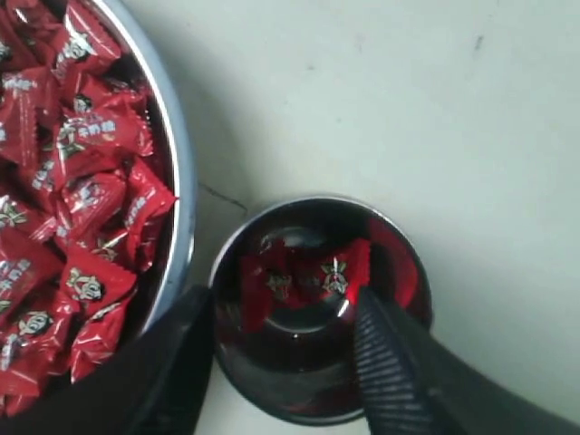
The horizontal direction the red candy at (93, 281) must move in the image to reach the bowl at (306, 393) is right.
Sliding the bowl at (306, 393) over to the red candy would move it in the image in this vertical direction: up.
